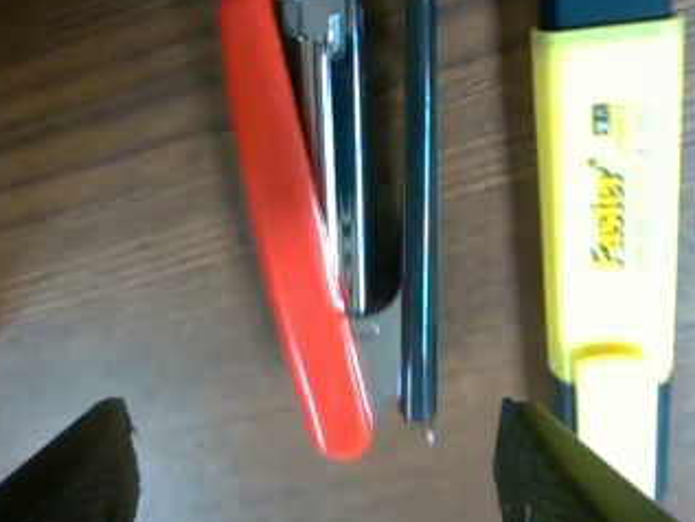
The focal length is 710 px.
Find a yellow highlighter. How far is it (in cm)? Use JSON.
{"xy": [606, 36], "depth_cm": 12.5}
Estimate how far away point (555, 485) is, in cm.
7.2
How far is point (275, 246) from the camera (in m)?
0.145
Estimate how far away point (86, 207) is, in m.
0.171
